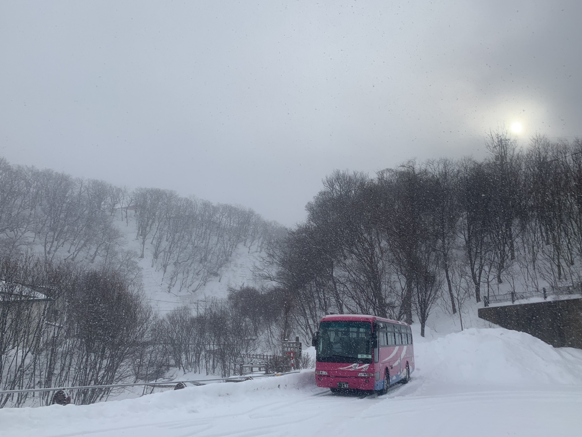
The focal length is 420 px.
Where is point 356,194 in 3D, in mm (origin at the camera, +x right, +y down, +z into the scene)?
(7444, -2697, 48208)

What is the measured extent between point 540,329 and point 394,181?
26980 millimetres

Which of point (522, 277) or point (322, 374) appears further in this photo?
point (522, 277)

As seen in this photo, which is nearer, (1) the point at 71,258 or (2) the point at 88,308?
(2) the point at 88,308

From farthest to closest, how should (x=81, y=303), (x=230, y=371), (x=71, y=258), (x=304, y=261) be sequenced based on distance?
1. (x=71, y=258)
2. (x=230, y=371)
3. (x=304, y=261)
4. (x=81, y=303)

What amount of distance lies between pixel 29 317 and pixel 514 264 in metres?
43.6

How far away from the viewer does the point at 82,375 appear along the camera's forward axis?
3024 centimetres

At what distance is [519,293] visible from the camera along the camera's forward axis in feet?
119

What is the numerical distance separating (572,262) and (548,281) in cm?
283

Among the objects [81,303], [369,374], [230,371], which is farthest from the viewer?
[230,371]

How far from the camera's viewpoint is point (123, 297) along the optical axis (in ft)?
111

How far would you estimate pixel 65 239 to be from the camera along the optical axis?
7387 cm

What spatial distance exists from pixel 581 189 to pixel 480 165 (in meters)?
12.2

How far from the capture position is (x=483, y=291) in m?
43.1

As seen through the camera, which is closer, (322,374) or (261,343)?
(322,374)

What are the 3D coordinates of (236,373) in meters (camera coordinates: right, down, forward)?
(-5.79, 16.35, 44.71)

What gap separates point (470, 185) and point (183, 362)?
1615 inches

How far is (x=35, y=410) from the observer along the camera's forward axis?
8438 millimetres

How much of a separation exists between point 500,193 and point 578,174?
8.05 m

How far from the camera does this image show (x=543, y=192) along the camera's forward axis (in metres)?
42.2

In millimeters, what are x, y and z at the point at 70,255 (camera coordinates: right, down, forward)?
(-36952, 6213, 70037)

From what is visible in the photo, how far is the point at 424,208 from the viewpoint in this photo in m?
45.1

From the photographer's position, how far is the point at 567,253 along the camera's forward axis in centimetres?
4026
